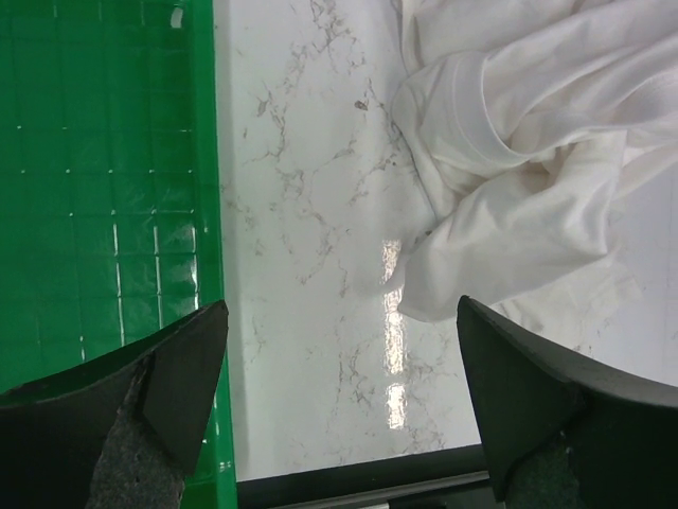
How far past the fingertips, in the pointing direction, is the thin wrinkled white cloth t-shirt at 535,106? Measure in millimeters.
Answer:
Approximately 139 millimeters.
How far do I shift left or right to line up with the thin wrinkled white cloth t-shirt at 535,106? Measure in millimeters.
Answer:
113 millimeters to the right.
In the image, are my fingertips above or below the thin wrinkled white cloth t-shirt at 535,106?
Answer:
Below.
